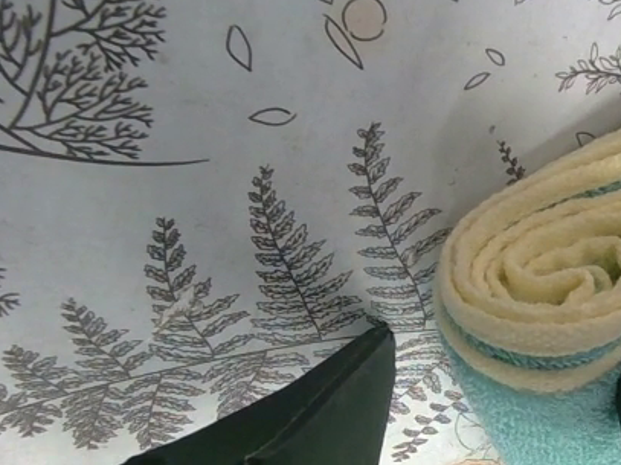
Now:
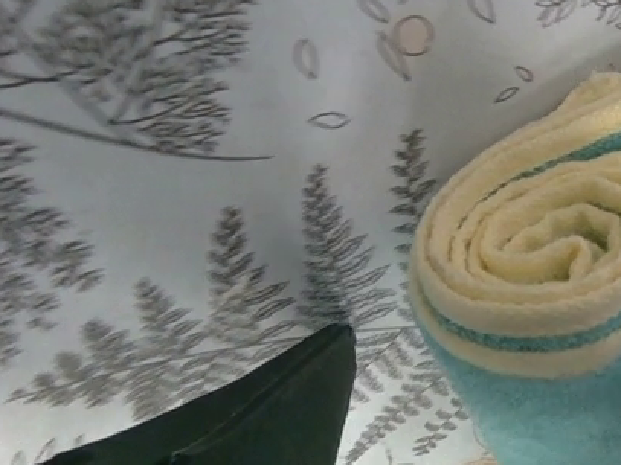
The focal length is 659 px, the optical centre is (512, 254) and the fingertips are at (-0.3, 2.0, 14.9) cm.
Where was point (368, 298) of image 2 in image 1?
[332, 306]
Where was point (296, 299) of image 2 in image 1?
[250, 312]
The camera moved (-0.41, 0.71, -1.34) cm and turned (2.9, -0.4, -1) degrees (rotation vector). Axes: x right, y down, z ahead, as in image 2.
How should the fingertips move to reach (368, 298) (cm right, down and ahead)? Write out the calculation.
In image 1: (332, 306)
Lens distortion: small
Without the rotation = (332, 306) rotated by (-2.9, 0.4, 1) degrees = (335, 336)
Parallax in y = 336 - 298 = 38 px
Pixels from centre = 336 - 254 = 82 px
Depth = (focal length * move down - pixels from centre * move ahead) / parallax = (659 * 0.71 - 82 * (-1.34)) / 38 = (467.89 - (-109.88)) / 38 = 577.77 / 38 = 15.2 cm
Right of the camera = (x - centre x) * depth / focal length = (368 - 512) * 15.2 / 659 = -3.3 cm
Down from the camera = (y - centre y) * depth / focal length = (298 - 254) * 15.2 / 659 = 1.0 cm
Offset = (right, down, depth) - fingertips = (-3.3, 1.0, 15.2) - (-0.3, 2.0, 14.9) = (-3.0, -1.0, 0.3) cm
Between the fingers? maybe
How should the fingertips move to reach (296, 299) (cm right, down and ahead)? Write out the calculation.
In image 1: (250, 312)
Lens distortion: small
Without the rotation = (250, 312) rotated by (-2.9, 0.4, 1) degrees = (253, 341)
Parallax in x = 253 - 296 = -43 px
Pixels from centre = 253 - 512 = -259 px
Depth = (focal length * move right - pixels from centre * move ahead) / parallax = (659 * (-0.41) - (-259) * (-1.34)) / (-43) = (-270.19 - 347.06) / (-43) = -617.25 / (-43) = 14.4 cm
Right of the camera = (x - centre x) * depth / focal length = (296 - 512) * 14.4 / 659 = -4.7 cm
Down from the camera = (y - centre y) * depth / focal length = (299 - 254) * 14.4 / 659 = 1.0 cm
Offset = (right, down, depth) - fingertips = (-4.7, 1.0, 14.4) - (-0.3, 2.0, 14.9) = (-4.4, -1.0, -0.5) cm
Between the fingers? maybe
